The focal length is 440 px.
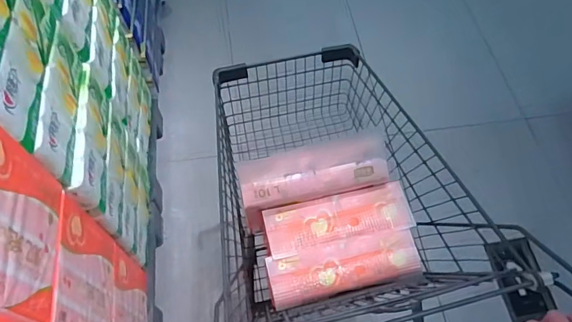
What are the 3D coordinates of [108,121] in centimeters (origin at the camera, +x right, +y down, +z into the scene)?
(-47.0, -10.4, 120.3)

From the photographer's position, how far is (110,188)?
3.727 ft

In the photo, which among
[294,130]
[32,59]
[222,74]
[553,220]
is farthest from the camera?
[553,220]

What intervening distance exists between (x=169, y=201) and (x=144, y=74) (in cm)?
47.6

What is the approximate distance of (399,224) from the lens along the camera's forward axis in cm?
83.0

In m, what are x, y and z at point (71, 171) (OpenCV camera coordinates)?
(-0.453, 0.024, 0.962)

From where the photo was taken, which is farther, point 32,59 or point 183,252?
point 183,252

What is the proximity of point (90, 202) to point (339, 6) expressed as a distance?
6.457ft

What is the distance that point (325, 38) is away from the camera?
260.7 centimetres

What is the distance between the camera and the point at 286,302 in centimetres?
78.6

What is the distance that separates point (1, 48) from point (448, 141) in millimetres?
1685

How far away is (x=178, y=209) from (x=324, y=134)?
69.0cm

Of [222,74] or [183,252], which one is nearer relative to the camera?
[222,74]

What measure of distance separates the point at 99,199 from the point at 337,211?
56.2cm

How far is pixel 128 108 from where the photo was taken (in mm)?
1422

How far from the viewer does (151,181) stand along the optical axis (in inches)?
62.11

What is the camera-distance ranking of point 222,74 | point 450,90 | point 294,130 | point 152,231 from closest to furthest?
1. point 222,74
2. point 294,130
3. point 152,231
4. point 450,90

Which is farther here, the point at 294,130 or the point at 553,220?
the point at 553,220

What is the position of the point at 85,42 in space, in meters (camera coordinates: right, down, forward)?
(-0.494, -0.293, 1.131)

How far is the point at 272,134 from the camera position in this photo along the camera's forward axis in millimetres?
1254

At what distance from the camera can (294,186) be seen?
82.9 cm

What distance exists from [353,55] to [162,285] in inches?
39.92

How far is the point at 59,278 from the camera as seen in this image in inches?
33.03
